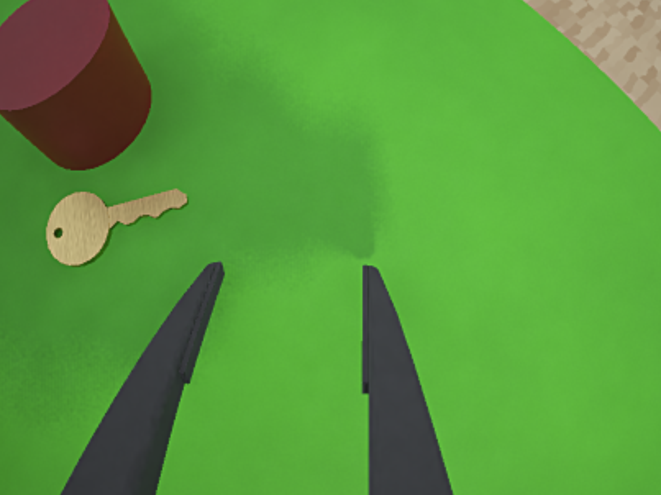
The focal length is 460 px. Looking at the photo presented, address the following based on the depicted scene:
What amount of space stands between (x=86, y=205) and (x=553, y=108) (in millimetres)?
173

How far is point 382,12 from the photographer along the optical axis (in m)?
0.17

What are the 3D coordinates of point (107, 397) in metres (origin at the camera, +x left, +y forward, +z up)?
(0.070, 0.129, -0.048)

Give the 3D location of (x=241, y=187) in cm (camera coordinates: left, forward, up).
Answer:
(2.9, 14.6, 1.9)

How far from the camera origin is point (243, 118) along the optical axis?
15.2 centimetres

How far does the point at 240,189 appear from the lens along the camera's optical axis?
0.15 meters

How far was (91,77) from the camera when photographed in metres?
0.11

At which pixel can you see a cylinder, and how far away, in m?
[68,77], 0.108 m

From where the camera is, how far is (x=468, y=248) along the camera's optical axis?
0.463 ft

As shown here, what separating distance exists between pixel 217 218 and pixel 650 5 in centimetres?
205.4

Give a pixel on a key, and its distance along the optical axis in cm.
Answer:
(97, 223), 13.9 cm

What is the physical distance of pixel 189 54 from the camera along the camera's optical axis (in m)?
0.16

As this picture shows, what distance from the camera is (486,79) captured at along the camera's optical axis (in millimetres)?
158

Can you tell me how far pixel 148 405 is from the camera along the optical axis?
0.303ft

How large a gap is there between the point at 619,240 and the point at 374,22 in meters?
0.12
